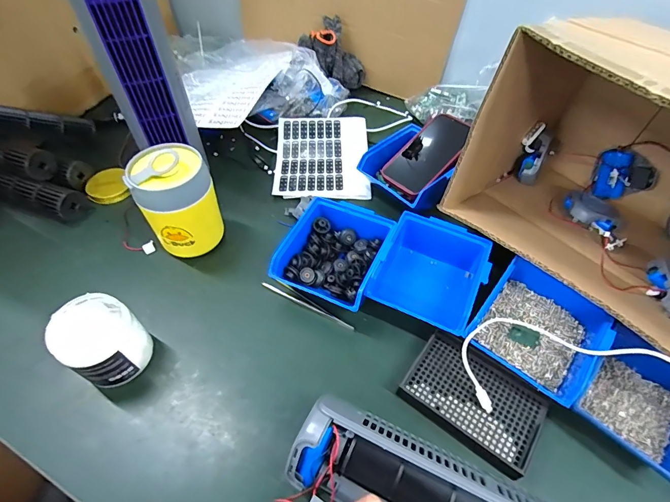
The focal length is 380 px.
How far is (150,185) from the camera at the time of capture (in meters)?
0.439

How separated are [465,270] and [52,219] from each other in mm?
600

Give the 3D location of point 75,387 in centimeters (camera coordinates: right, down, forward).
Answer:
(-28.9, 15.2, 41.9)

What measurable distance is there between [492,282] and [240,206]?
0.379 meters

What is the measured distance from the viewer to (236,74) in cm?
70.9

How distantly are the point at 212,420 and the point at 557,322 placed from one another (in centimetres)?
40.0

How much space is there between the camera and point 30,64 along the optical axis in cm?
69.3

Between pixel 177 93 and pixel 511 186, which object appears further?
pixel 511 186

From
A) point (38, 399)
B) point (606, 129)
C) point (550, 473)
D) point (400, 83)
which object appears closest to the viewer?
point (550, 473)

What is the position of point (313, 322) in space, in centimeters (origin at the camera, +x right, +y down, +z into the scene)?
(-2.6, 8.9, 46.7)

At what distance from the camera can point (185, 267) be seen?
522mm

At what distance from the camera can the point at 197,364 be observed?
434 millimetres

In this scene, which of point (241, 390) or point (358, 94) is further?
point (358, 94)

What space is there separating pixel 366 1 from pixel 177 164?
52.3cm

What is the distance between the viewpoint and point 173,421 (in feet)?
1.285

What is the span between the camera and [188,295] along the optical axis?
0.500 metres

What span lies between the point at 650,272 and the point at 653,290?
0.023 m

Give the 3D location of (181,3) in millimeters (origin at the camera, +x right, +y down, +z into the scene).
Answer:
(-354, -572, 866)

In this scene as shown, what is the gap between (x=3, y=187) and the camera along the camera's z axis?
0.554m

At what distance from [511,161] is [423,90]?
25.2 centimetres

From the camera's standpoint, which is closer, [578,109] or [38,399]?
[38,399]

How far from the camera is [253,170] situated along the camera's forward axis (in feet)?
2.105

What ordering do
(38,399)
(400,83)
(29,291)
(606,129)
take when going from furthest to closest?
(400,83) > (606,129) > (29,291) > (38,399)
